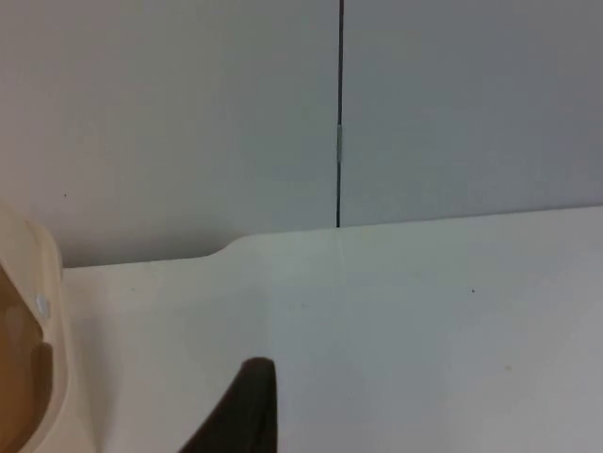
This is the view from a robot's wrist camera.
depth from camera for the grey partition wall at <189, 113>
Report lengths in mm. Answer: 553
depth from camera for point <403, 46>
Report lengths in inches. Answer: 20.4
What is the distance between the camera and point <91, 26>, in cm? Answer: 48.1
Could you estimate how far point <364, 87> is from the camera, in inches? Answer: 21.5
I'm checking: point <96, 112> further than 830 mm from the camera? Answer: No
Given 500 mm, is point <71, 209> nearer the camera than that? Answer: No
